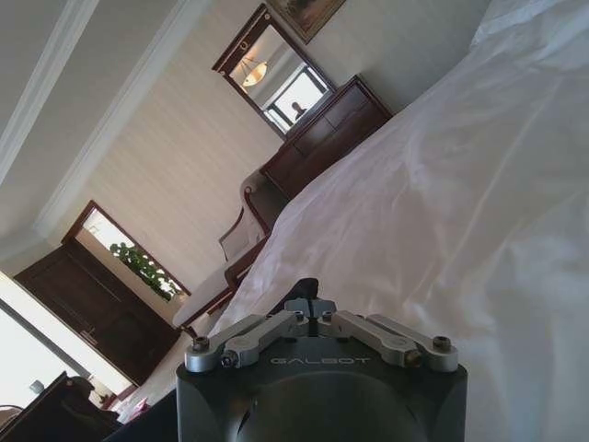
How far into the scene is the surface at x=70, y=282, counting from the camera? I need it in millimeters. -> 4568 mm
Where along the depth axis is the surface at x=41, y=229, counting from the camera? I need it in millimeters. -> 4784 mm
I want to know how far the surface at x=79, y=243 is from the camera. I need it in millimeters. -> 4964 mm
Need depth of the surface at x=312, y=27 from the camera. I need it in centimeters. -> 315.0 cm
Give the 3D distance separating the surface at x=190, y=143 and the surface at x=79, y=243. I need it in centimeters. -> 243.5 cm
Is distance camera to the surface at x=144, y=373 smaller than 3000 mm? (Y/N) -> N
